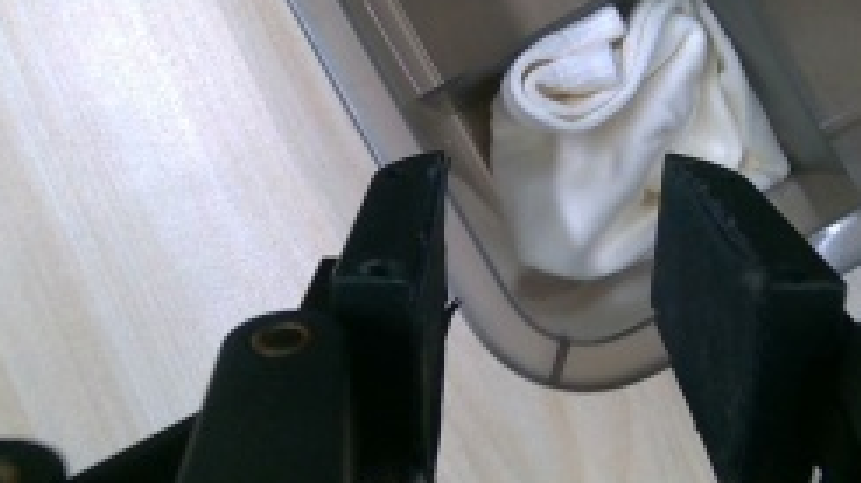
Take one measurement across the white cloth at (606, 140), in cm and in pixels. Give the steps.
Actual size ≈ 6.6 cm
Opposite edges: (501, 194), (742, 73)
Size in pixels = √((742 - 501)² + (194 - 73)²) = 270 px
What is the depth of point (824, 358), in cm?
7.0
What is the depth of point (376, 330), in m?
0.07
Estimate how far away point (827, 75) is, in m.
0.21
